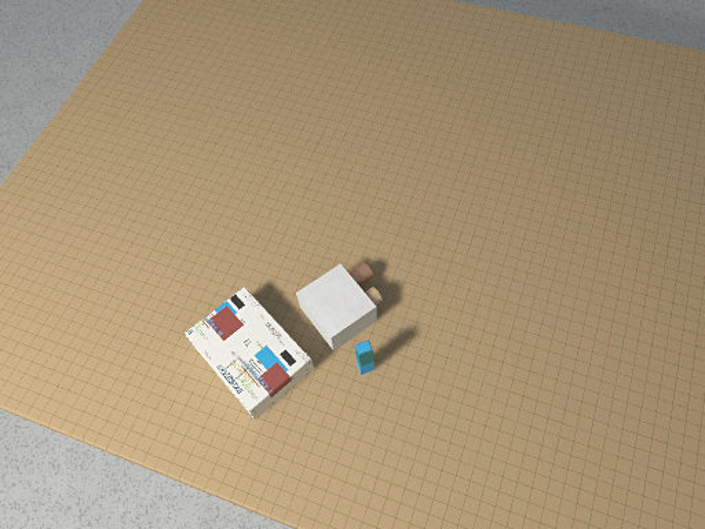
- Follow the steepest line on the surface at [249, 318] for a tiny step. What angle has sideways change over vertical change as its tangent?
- ~90 deg
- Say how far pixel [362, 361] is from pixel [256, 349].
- ~10.4cm
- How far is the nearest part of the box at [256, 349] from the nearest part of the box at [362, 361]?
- ~4.3cm
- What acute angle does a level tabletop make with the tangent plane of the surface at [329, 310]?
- ~0 deg
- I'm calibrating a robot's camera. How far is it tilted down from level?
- ~61 deg
